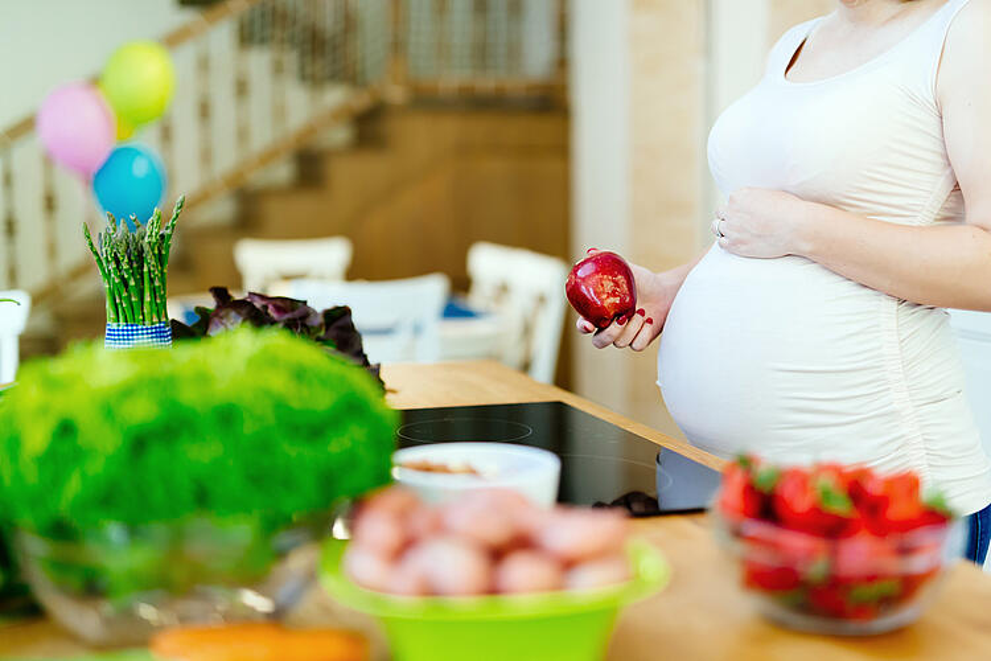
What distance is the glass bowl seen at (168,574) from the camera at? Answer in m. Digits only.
1.27
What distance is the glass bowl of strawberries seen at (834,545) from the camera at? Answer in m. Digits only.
1.27
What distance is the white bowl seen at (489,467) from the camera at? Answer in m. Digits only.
1.49
